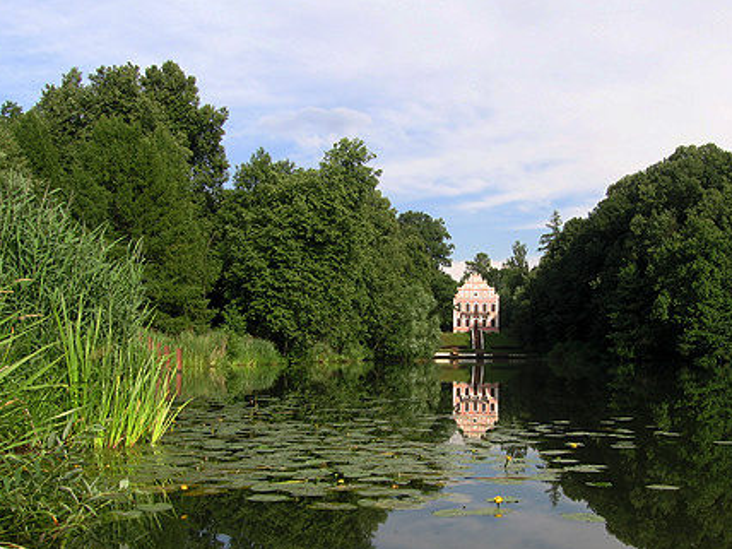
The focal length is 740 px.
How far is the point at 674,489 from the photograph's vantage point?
6.51 m

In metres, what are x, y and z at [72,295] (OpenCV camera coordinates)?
(-3.31, 0.25, 8.71)

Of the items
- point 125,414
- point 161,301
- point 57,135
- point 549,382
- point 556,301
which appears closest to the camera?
point 125,414

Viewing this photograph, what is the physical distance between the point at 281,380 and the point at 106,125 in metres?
14.2

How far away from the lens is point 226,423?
37.1ft

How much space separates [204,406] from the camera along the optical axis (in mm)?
14234

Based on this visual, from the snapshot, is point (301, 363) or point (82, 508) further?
point (301, 363)

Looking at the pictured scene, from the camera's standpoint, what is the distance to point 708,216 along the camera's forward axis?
131ft

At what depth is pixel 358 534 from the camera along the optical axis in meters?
5.34

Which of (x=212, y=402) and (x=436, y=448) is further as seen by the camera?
(x=212, y=402)

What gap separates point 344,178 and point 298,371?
1258cm

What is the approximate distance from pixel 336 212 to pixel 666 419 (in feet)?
82.5

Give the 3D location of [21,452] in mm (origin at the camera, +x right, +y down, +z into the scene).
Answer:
(-3003, 1565, 6654)

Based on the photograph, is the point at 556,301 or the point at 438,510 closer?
the point at 438,510

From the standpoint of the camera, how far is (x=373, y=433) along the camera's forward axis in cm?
1036

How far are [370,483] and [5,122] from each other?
37.5 meters

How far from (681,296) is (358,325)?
56.9ft

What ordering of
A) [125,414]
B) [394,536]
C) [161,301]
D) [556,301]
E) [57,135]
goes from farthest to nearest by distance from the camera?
[556,301] → [57,135] → [161,301] → [125,414] → [394,536]

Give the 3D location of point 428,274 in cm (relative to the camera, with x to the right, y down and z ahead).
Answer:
(497, 3, 5868)

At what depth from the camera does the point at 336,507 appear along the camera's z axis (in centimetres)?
596

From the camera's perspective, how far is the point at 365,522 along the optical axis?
5.61m

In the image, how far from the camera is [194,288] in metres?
31.7

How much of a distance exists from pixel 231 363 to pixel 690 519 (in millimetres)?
26971
